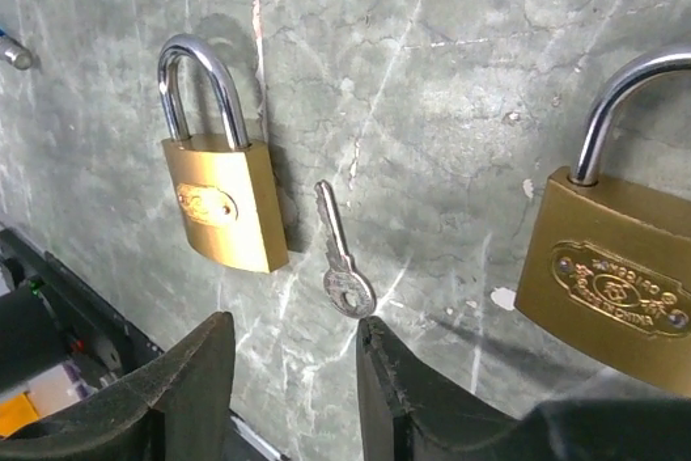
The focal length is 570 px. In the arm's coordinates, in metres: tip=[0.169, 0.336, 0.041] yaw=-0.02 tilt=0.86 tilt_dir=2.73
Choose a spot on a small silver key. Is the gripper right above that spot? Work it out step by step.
Small silver key: at (348, 288)
Where the gripper would land: (371, 281)
Gap right in the picture ≈ -0.009 m
Gap up in the picture ≈ -0.007 m
Picture right, in the arm's axes = (cos(yaw), sin(yaw)) = (cos(-0.02), sin(-0.02)) = (1.000, -0.020)
Picture up, in the arm's axes = (-sin(yaw), cos(yaw)) = (0.020, 1.000)
Move = gap right × picture right + gap up × picture up = -0.009 × (1.000, -0.020) + (-0.007) × (0.020, 1.000) = (-0.009, -0.007) m
Goal = tip + move = (0.169, 0.336) + (-0.009, -0.007) = (0.160, 0.329) m
Length of the move = √((-0.009)² + (-0.007)²) = 0.011 m
Lined up (within 0.02 m)? 0.011 < 0.02, so yes
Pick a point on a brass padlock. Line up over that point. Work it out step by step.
Brass padlock: at (645, 273)
Where the gripper would land: (371, 281)
Gap right in the picture ≈ 0.068 m
Gap up in the picture ≈ 0.041 m
Picture right, in the arm's axes = (cos(yaw), sin(yaw)) = (cos(-0.02), sin(-0.02)) = (1.000, -0.020)
Picture up, in the arm's axes = (-sin(yaw), cos(yaw)) = (0.020, 1.000)
Move = gap right × picture right + gap up × picture up = 0.068 × (1.000, -0.020) + 0.041 × (0.020, 1.000) = (0.069, 0.040) m
Goal = tip + move = (0.169, 0.336) + (0.069, 0.040) = (0.238, 0.376) m
Length of the move = √(0.069² + 0.040²) = 0.080 m
Lined up already (within 0.02 m)? 0.080 ≥ 0.02, so no
